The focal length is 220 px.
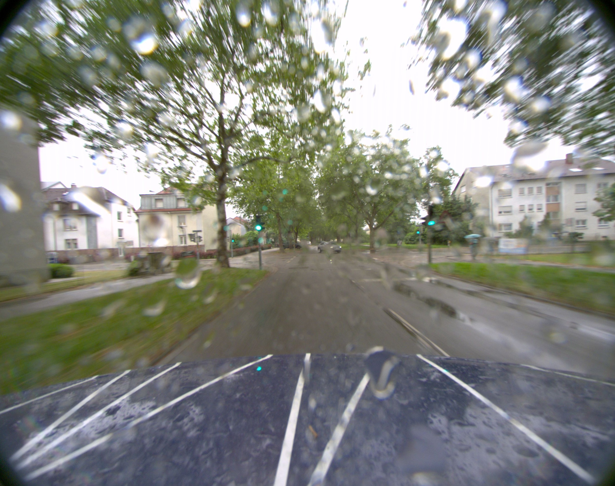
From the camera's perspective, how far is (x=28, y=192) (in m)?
11.5

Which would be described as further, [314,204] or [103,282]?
[314,204]

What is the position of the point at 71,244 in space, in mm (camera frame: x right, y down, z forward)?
(-38712, -175, 35189)

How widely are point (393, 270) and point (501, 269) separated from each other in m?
4.61

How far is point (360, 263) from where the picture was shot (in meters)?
15.8

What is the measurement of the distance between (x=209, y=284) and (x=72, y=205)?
40.8m

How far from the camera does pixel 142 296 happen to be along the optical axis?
7179 mm

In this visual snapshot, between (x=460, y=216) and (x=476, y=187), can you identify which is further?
(x=476, y=187)

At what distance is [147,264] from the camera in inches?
547

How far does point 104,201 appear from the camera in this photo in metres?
34.4

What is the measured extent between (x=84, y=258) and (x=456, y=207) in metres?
58.3

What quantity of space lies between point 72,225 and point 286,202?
3308cm

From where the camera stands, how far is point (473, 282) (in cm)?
750

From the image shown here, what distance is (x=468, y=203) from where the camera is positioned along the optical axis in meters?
34.6

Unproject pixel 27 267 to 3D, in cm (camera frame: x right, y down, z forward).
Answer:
(-1471, 117, 1129)

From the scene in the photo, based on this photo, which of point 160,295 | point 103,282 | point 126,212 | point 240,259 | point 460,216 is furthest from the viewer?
point 126,212

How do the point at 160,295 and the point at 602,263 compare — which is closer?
the point at 160,295

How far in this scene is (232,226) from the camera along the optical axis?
157 ft

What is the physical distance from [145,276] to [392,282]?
1441cm

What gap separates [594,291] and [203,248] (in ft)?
120

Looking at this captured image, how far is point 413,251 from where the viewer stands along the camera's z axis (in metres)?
28.9

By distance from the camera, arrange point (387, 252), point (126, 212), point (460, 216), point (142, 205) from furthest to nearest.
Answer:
point (126, 212)
point (460, 216)
point (142, 205)
point (387, 252)

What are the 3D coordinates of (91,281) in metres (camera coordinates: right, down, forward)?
(-12.37, 2.07, 12.31)
